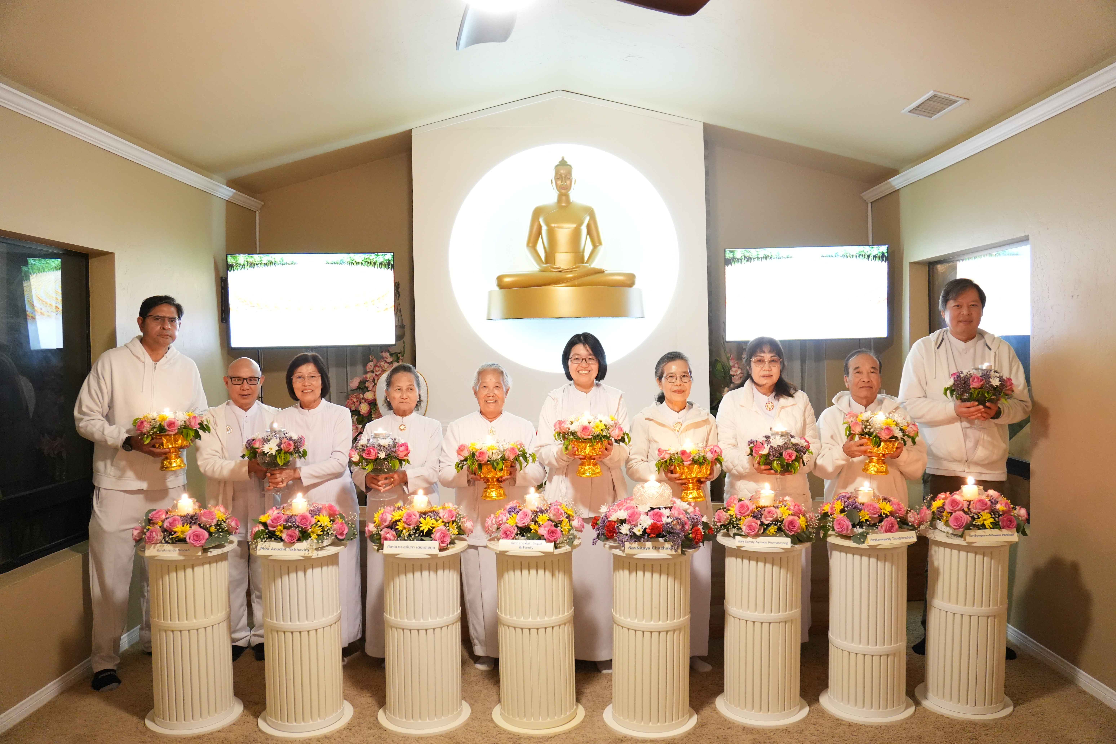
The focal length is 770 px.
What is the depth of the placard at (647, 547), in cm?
301.3
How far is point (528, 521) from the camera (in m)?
3.145
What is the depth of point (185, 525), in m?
3.179
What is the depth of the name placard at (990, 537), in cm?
312.9
